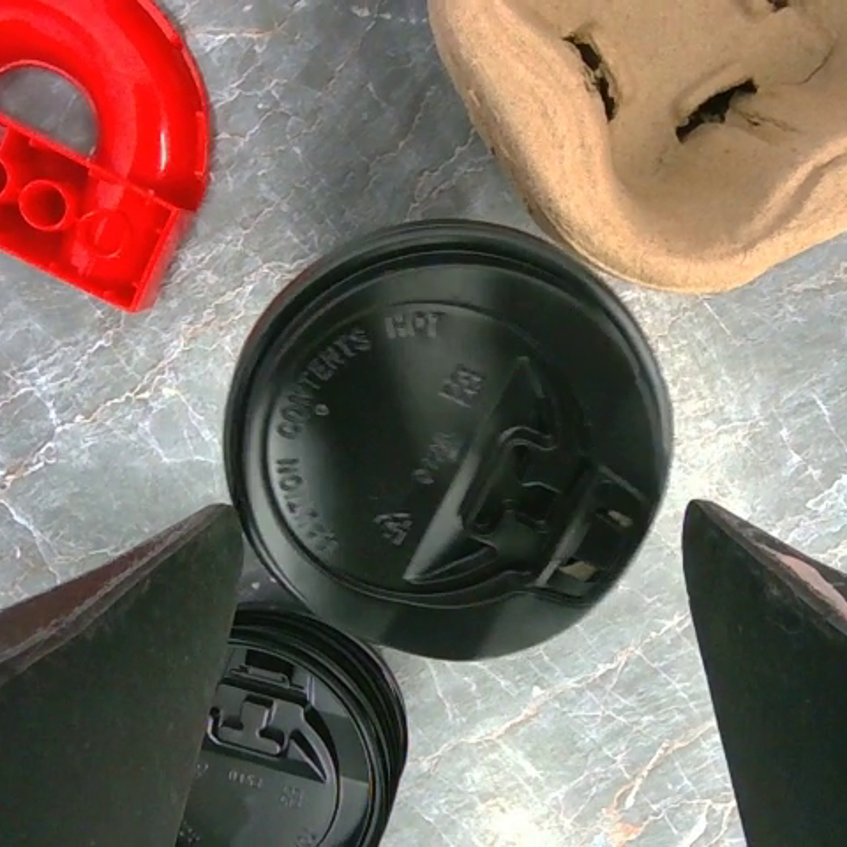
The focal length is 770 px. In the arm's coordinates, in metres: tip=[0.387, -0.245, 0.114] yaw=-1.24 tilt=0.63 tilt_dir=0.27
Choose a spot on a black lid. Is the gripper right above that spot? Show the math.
Black lid: at (449, 427)
Where the gripper would land: (459, 521)
Offset right in the picture ~ -0.002 m
Offset up in the picture ~ 0.020 m
Picture right, in the arm's axes = (cos(yaw), sin(yaw)) = (cos(-1.24), sin(-1.24)) = (0.325, -0.946)
Picture up, in the arm's axes = (-sin(yaw), cos(yaw)) = (0.946, 0.325)
Move = offset right * picture right + offset up * picture up = -0.002 * (0.325, -0.946) + 0.020 * (0.946, 0.325) = (0.018, 0.008) m
Target = tip + move = (0.387, -0.245) + (0.018, 0.008) = (0.405, -0.237) m
Length of the move = sqrt(0.018**2 + 0.008**2) = 0.01970 m
Lined up (within 0.02 m)? 0.01970 < 0.02, so yes
